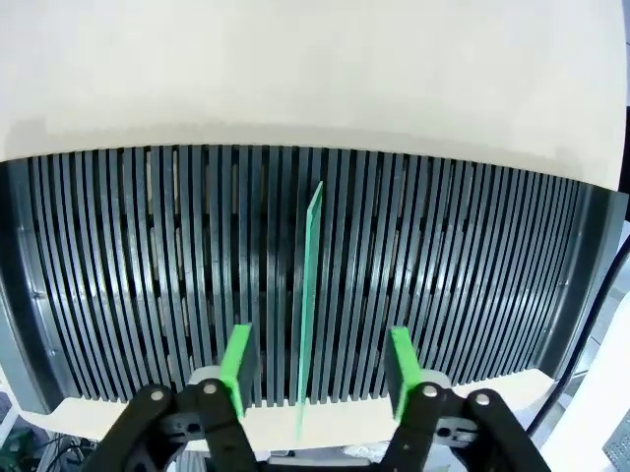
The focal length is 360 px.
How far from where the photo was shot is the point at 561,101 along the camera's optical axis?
218 mm

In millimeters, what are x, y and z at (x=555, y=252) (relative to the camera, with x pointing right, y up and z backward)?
(194, -5, -237)

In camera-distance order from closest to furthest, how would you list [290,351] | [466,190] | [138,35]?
[138,35]
[466,190]
[290,351]

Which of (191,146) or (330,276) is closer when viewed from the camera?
(191,146)

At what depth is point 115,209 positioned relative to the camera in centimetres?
17.4

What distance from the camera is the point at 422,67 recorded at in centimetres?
19.6

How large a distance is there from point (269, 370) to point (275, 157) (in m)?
0.138

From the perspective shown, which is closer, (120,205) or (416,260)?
(120,205)

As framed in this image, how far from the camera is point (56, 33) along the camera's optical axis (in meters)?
0.147

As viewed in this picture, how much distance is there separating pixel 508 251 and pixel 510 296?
4.0cm

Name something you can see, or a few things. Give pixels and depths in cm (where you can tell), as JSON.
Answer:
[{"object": "rack", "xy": [148, 247], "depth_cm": 18.6}, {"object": "BCB", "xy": [309, 286]}]

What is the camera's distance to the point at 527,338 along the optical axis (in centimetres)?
26.5

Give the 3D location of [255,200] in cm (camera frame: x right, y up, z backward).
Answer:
(-3.2, 2.5, -18.9)

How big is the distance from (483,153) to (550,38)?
123mm

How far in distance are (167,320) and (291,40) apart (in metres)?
0.182

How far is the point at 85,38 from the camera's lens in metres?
0.154

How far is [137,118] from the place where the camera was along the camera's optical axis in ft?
0.586

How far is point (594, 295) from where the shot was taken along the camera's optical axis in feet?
0.755
